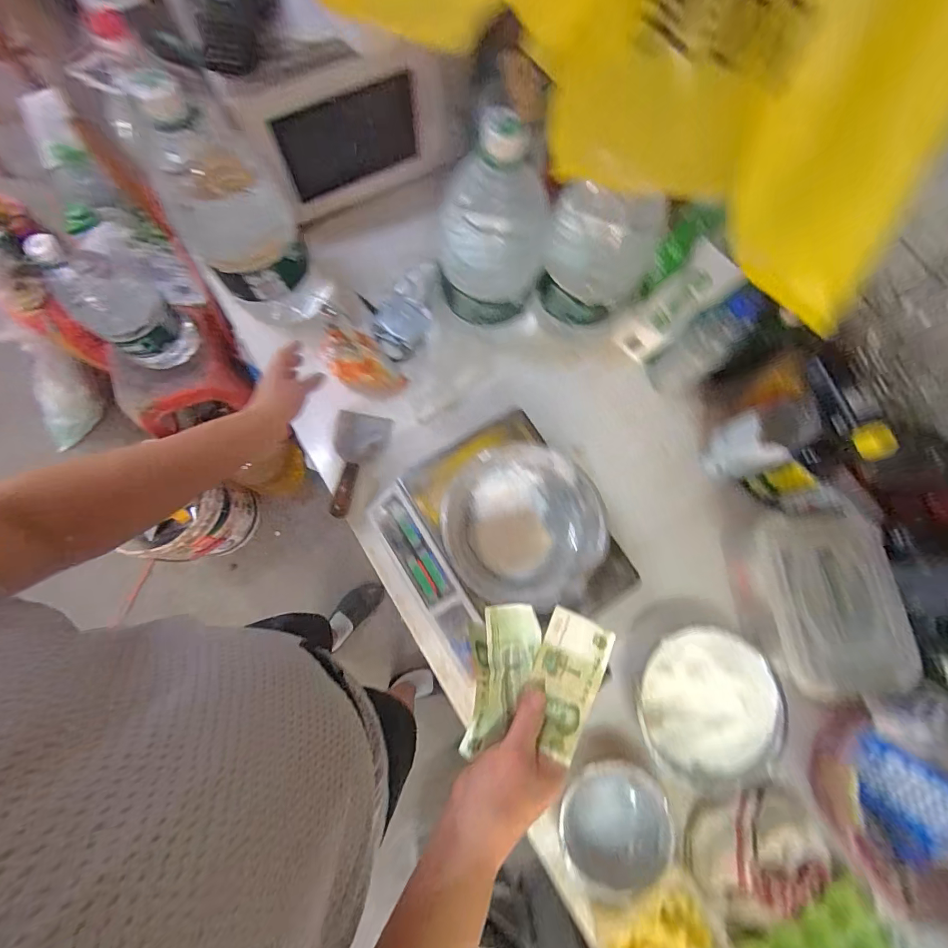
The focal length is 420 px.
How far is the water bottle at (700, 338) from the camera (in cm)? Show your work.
Edges: (659, 390), (761, 292)
True size ≈ 23.3 cm
Size in the image = √((761 − 659)² + (390 − 292)²) = 141 px
Depth = focal length × true size / size in the image = 420 × 23.3 / 141 = 69.4 cm
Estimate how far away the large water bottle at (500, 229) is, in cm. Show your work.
Edges: (514, 112), (474, 325)
True size ≈ 33.8 cm
Size in the image = √((514 − 474)² + (325 − 112)²) = 217 px
Depth = focal length × true size / size in the image = 420 × 33.8 / 217 = 65.4 cm
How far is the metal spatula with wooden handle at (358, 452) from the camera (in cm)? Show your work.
Edges: (364, 413), (343, 518)
True size ≈ 19.1 cm
Size in the image = √((364 − 343)² + (518 − 413)²) = 107 px
Depth = focal length × true size / size in the image = 420 × 19.1 / 107 = 75.0 cm
